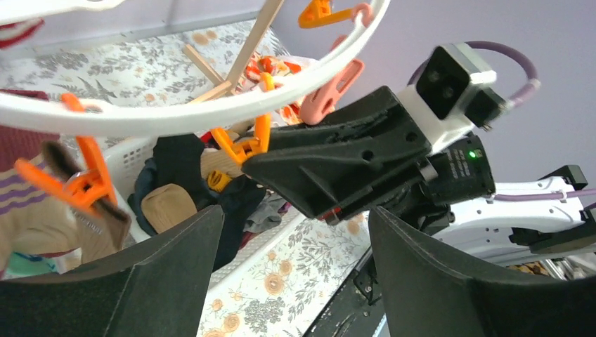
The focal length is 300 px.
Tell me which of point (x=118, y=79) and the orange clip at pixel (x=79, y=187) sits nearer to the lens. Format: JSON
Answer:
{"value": "orange clip at pixel (x=79, y=187)"}
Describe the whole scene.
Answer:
A black and white robot arm with a dark gripper reaches in near a white-rimmed hanging rack with orange and pink clips. Below it, a white bin holding dark and brown fabric items sits on a surface covered with a floral-patterned cloth. A plain pale lilac-grey area and some cables are visible on the right.
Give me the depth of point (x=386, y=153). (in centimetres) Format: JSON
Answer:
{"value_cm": 20.1}
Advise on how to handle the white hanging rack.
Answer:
Grip it gently by its rigid white rim and move it slowly so that the dangling clips don't swing or snag.
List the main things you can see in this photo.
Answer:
Robot arm and gripper, clip hanger, bin of fabric items, patterned cloth, cables
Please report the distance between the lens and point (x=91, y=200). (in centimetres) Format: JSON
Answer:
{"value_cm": 14.5}
